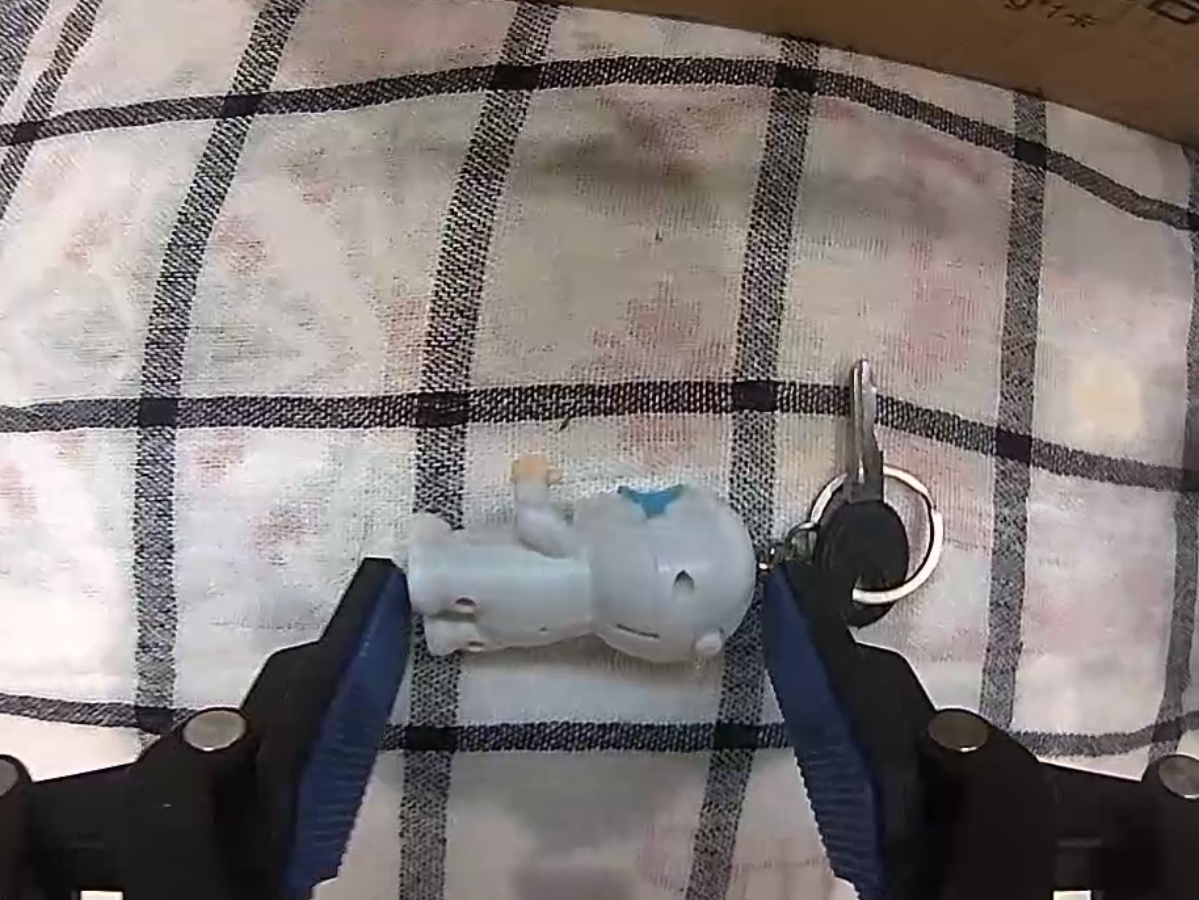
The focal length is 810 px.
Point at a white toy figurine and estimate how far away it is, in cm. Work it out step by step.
Location: (657, 573)
Edges: (410, 551), (756, 564)
Span in pixels = √((756 - 410)² + (564 - 551)²) = 346 px
Actual span ≈ 4.8 cm
Depth = focal length · actual span / span in pixels = 810 · 4.8 / 346 = 11.2 cm
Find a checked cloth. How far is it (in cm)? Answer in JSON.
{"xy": [104, 290], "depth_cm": 13.2}
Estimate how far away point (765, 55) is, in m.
0.143
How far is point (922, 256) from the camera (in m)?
0.140
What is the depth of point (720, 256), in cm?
13.9
